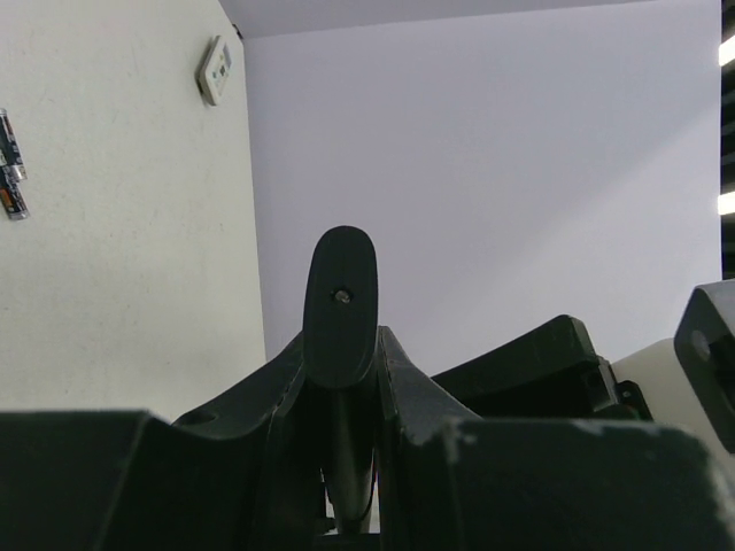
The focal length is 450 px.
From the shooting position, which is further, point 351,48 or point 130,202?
point 351,48

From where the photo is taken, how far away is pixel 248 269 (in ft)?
2.534

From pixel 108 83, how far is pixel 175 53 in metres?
0.179

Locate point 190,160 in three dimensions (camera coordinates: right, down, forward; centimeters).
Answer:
(-21.9, -15.1, 56.3)

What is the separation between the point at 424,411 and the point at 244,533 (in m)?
0.035

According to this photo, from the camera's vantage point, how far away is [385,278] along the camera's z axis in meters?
0.864

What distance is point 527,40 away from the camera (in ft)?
2.867

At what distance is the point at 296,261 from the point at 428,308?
0.879 feet

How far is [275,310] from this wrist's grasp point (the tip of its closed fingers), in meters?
0.737

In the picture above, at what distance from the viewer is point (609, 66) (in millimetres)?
866

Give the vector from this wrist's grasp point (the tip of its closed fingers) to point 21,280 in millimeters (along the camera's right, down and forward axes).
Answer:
(-212, -17, 132)

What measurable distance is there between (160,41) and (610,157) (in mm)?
790

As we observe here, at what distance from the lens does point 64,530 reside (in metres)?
0.029

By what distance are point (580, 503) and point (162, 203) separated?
514 millimetres

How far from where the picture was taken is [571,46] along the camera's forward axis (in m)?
0.870

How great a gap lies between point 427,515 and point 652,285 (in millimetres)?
978

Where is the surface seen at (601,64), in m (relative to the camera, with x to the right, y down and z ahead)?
(0.458, -0.419, 0.867)

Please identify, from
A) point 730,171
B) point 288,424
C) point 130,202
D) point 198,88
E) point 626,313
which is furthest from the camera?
point 730,171

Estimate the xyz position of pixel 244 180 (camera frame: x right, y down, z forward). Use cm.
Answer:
(-21.3, -17.6, 79.2)

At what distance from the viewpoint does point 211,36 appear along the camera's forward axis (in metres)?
0.682

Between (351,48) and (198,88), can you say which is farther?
(351,48)

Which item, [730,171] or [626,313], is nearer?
[626,313]

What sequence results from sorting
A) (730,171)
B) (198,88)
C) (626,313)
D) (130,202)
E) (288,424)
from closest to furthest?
(288,424)
(130,202)
(198,88)
(626,313)
(730,171)

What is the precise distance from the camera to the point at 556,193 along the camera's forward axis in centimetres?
86.3

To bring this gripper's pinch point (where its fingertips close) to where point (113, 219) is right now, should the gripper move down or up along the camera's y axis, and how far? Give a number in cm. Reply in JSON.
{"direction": "up", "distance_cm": 7.0}

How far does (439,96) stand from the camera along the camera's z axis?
0.876 meters

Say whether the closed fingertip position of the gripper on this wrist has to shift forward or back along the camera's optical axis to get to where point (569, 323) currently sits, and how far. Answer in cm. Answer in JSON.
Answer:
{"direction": "forward", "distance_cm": 2.3}
